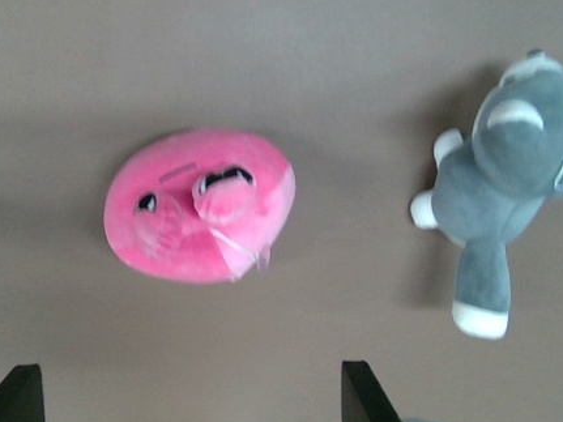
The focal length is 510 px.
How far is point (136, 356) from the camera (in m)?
0.614
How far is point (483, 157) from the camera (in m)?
0.456
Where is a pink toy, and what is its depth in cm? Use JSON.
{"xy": [199, 204], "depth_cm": 38.6}
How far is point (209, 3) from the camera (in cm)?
52.3
